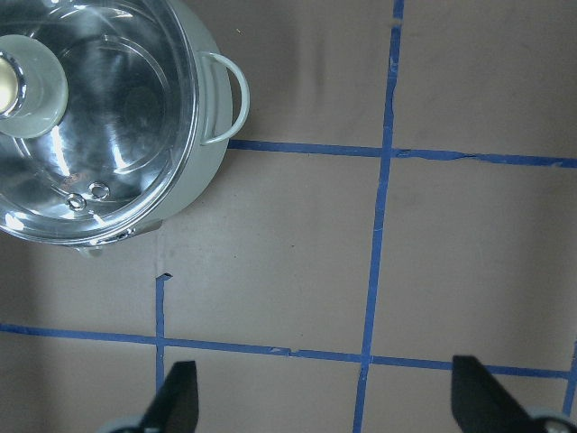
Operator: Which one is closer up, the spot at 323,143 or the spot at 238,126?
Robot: The spot at 238,126.
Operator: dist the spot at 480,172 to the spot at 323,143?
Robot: 16.9 cm.
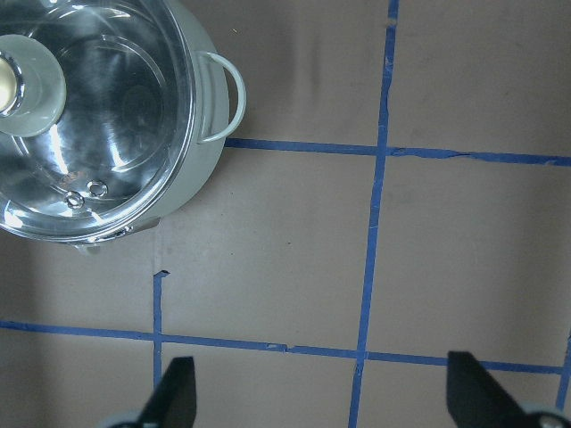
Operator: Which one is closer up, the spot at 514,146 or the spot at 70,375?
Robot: The spot at 514,146.
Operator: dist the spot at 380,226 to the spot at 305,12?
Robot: 23.9 cm.
